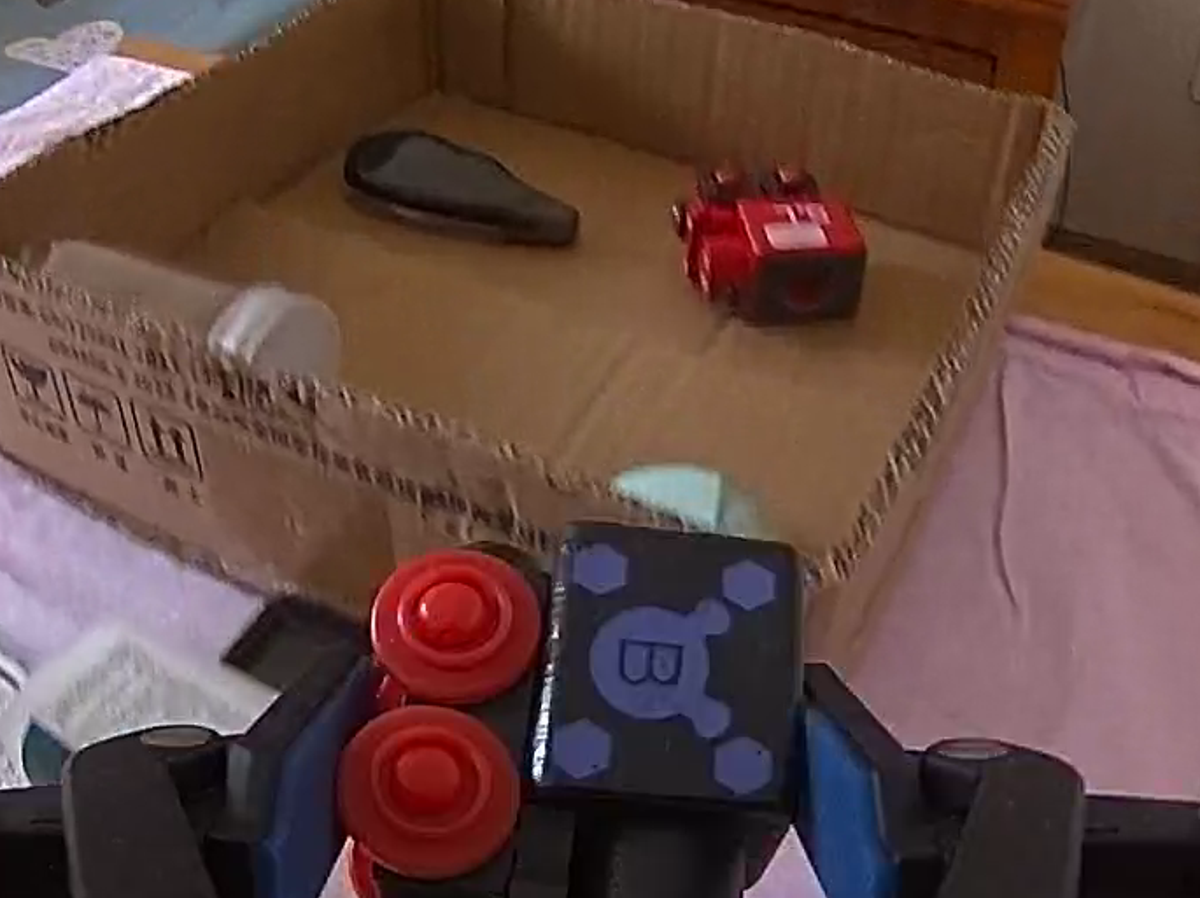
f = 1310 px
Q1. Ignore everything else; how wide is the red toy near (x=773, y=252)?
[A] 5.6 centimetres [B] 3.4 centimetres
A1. A

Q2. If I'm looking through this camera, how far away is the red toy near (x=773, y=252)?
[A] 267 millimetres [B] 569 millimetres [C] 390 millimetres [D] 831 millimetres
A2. C

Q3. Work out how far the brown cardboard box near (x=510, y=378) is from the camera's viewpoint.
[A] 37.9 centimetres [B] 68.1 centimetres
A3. A

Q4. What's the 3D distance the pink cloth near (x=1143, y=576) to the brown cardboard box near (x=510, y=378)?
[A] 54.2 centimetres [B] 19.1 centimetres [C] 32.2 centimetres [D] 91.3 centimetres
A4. B

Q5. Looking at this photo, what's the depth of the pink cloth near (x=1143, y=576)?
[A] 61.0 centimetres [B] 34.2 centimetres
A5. B

